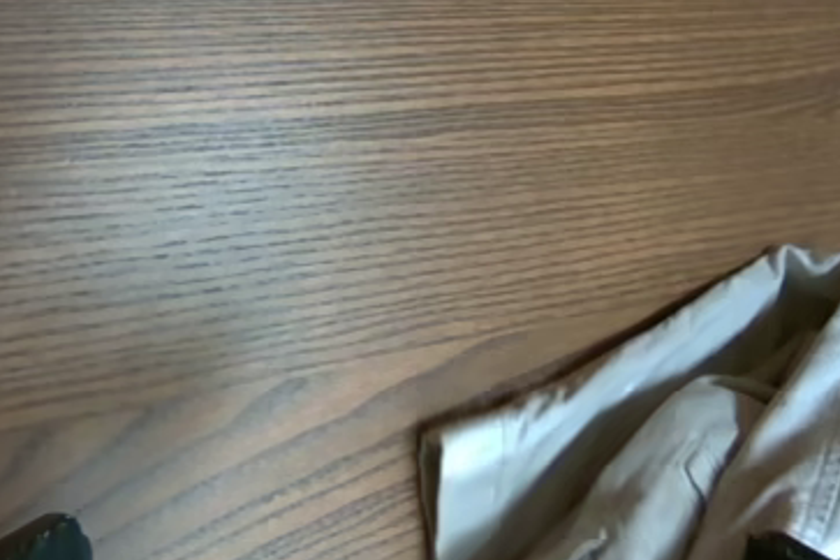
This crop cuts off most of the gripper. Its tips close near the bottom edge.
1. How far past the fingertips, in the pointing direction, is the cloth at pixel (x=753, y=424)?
210 millimeters
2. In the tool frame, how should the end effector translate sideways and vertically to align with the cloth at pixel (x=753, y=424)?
153 millimeters right / 133 millimeters down
